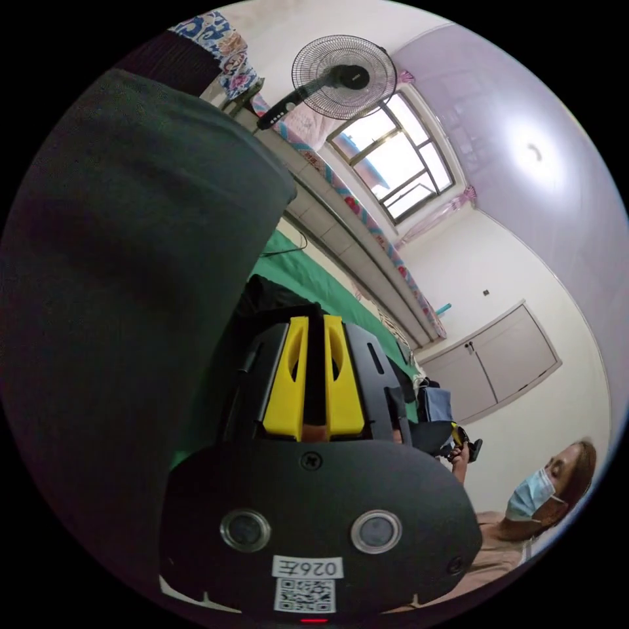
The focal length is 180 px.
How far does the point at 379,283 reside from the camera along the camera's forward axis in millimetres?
1912

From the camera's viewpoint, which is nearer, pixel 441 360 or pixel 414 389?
pixel 414 389

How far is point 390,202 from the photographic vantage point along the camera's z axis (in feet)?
11.265

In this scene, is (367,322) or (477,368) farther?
(477,368)

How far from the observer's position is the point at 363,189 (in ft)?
9.750

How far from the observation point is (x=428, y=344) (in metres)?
3.032

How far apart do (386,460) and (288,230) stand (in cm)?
100.5

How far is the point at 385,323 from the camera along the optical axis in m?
1.364

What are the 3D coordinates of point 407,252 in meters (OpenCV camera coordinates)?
(2.309, -1.695, 4.194)

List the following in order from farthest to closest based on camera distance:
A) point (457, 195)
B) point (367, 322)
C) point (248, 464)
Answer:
point (457, 195), point (367, 322), point (248, 464)

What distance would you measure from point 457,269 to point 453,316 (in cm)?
106.9

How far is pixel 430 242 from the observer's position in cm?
381.3

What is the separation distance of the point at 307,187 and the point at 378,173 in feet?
9.807

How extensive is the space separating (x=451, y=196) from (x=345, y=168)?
264.6cm

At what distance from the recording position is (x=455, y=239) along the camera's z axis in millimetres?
3309

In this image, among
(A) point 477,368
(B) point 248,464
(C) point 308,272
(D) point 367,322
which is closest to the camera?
(B) point 248,464

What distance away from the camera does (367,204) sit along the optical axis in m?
3.158

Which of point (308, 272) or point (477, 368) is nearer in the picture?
point (308, 272)

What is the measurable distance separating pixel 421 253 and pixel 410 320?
2.490m

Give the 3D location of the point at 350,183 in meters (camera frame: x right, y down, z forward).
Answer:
(0.624, -2.516, 2.841)

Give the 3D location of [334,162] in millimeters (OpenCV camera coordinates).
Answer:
(305, -2759, 2543)

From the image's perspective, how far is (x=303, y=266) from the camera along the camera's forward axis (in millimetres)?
757

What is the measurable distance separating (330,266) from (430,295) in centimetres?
323.0
